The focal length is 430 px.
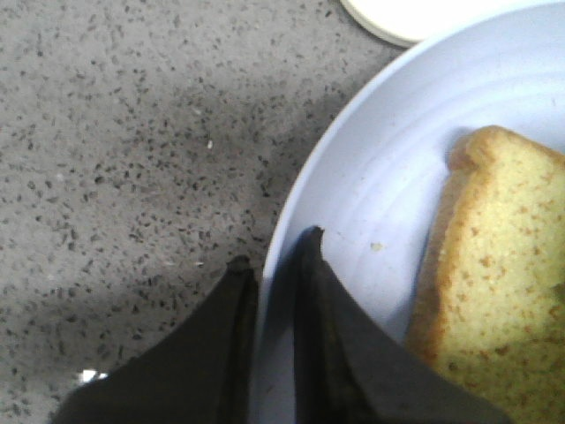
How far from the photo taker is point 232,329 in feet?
0.270

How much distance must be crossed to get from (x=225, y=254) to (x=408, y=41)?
9.3 cm

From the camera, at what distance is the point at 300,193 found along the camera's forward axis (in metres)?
0.116

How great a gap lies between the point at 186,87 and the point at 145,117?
17 mm

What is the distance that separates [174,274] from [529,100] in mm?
131

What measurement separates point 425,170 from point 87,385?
0.376 ft

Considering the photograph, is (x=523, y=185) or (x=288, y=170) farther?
(x=288, y=170)

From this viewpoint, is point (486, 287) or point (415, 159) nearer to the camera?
point (486, 287)

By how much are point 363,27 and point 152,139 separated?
0.082 meters

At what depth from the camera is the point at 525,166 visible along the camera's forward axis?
124 mm

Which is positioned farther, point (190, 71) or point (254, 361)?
point (190, 71)

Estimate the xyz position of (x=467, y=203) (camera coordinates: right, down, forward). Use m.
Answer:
(0.052, 0.003, 0.124)

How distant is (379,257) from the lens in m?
0.136

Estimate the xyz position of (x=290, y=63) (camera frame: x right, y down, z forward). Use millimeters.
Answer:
(2, -44, 148)

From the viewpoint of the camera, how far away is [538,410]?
0.380 feet

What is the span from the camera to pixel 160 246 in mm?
137

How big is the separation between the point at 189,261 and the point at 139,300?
19 mm

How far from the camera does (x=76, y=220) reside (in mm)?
135

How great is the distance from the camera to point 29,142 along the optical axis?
137mm

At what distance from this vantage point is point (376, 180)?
14.0 cm

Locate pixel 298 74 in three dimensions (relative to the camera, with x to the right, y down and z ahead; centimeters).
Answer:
(0.5, -4.0, 14.8)
